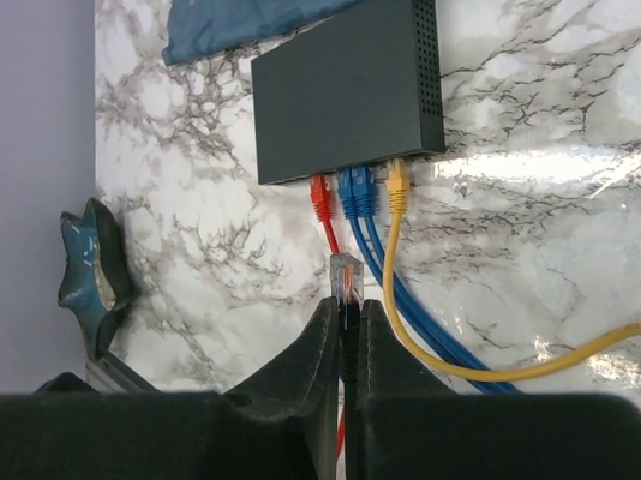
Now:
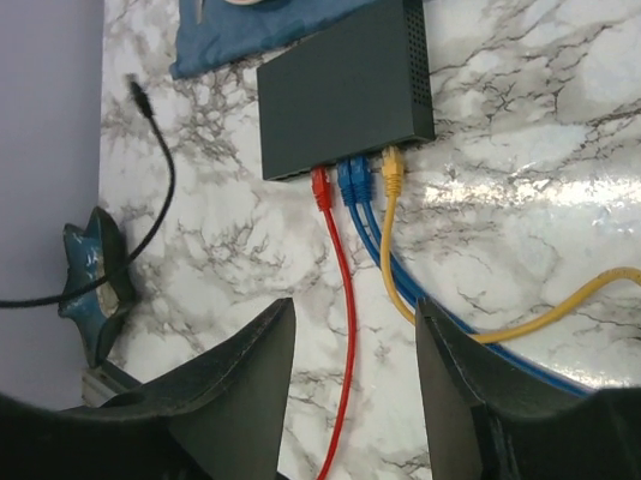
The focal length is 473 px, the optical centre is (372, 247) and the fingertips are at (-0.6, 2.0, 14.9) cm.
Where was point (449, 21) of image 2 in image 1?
[464, 16]
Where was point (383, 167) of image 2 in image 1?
[387, 180]
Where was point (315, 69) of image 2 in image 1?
[313, 66]
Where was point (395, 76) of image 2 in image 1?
[401, 80]
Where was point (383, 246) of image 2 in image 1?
[386, 266]
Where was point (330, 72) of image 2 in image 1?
[330, 71]
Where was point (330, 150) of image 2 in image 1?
[330, 159]
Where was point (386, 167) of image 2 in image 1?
[390, 181]
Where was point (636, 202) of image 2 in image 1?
out of view
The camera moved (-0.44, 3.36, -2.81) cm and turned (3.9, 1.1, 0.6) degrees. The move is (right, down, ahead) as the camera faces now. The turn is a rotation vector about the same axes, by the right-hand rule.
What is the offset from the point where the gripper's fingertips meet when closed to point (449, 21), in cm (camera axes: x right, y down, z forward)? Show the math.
Match in image 1: (464, 16)
Lens distortion: small
With the camera's turn undone = (464, 16) rotated by (-3.9, -1.1, -0.6) degrees = (450, 54)
Parallax in y = 54 - 21 = 33 px
Pixels from centre = 54 - 247 = -193 px
Depth = (focal length * move down - pixels from centre * move ahead) / parallax = (473 * 3.36 - (-193) * (-2.81)) / 33 = (1589.28 - 542.33) / 33 = 1046.95 / 33 = 31.7 cm
Right of the camera: about 5.2 cm
Down from the camera: about -15.4 cm
Offset = (right, down, depth) - fingertips = (5.2, -15.4, 31.7) - (-0.6, 2.0, 14.9) = (5.8, -17.4, 16.8) cm
Would the fingertips close on that exact spot? no
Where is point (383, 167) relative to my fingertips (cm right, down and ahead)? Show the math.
Match in image 1: (387, 180)
Lens distortion: small
With the camera's turn undone = (387, 180) rotated by (-3.9, -1.1, -0.6) degrees = (377, 212)
Parallax in y = 212 - 167 = 45 px
Pixels from centre = 212 - 247 = -35 px
Depth = (focal length * move down - pixels from centre * move ahead) / parallax = (473 * 3.36 - (-35) * (-2.81)) / 45 = (1589.28 - 98.35) / 45 = 1490.93 / 45 = 33.1 cm
Right of the camera = (x - centre x) * depth / focal length = (383 - 372) * 33.1 / 473 = 0.8 cm
Down from the camera = (y - centre y) * depth / focal length = (167 - 247) * 33.1 / 473 = -5.6 cm
Offset = (right, down, depth) - fingertips = (0.8, -5.6, 33.1) - (-0.6, 2.0, 14.9) = (1.4, -7.6, 18.2) cm
Would the fingertips close on that exact spot? no
